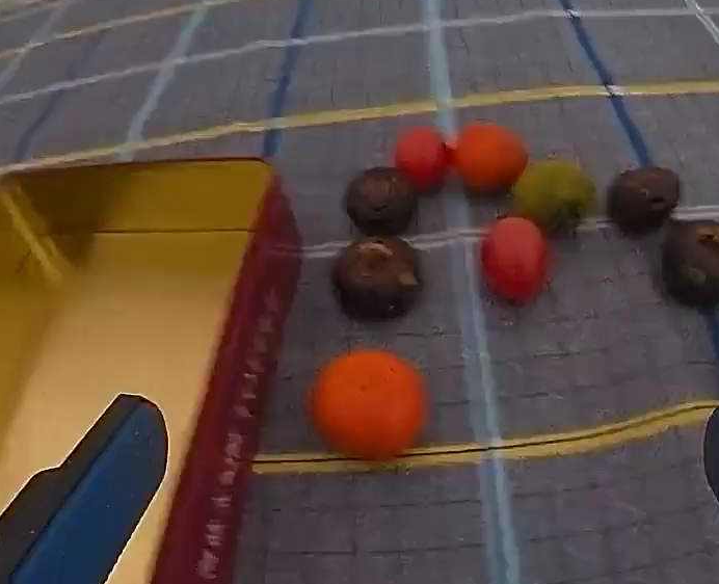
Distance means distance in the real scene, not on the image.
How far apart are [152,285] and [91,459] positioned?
0.816 feet

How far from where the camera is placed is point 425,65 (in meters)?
0.43

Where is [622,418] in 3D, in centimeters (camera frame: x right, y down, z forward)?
(10.3, 5.3, 23.7)

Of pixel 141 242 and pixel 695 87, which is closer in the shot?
pixel 141 242

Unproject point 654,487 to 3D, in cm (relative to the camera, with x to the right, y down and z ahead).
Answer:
(10.8, 7.7, 21.5)

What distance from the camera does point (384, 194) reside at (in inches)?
12.37

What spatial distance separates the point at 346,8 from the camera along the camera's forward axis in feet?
1.66

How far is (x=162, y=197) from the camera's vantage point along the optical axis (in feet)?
1.02

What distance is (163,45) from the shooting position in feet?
1.70

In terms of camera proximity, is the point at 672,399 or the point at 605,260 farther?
the point at 605,260

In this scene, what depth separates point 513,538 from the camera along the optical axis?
0.21 m

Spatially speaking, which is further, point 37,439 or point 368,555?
point 37,439

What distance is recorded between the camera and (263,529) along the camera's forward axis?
0.763ft

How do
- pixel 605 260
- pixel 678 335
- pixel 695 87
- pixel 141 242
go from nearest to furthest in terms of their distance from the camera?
1. pixel 678 335
2. pixel 605 260
3. pixel 141 242
4. pixel 695 87

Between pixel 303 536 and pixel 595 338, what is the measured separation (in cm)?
14.7

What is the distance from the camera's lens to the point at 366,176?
323 mm

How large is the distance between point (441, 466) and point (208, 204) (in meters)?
0.17

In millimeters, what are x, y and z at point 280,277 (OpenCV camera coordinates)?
(-36, -6, 292)

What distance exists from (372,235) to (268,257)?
6.2 centimetres

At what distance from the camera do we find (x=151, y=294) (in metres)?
0.32

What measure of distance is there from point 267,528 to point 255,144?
24.4cm

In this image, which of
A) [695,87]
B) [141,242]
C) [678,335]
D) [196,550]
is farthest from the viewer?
[695,87]

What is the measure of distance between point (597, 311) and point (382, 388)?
0.11 metres
